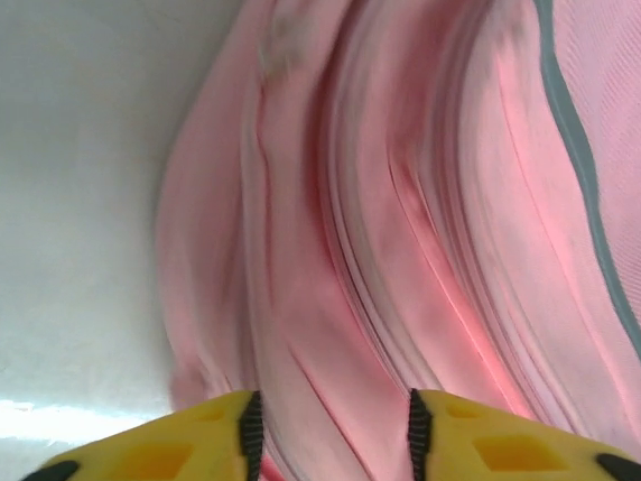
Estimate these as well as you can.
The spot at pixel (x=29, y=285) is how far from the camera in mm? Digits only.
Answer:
143
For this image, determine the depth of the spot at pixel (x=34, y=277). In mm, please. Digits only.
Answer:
143
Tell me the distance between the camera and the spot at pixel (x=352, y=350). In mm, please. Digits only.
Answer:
137
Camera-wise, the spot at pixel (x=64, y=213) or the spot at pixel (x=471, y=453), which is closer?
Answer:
spot at pixel (x=471, y=453)
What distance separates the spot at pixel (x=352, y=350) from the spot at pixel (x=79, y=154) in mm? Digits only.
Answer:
108
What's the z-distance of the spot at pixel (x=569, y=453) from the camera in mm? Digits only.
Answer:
62
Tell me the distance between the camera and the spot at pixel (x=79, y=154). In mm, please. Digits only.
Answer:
143
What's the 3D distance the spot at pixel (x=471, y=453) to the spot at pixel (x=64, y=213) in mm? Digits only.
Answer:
139
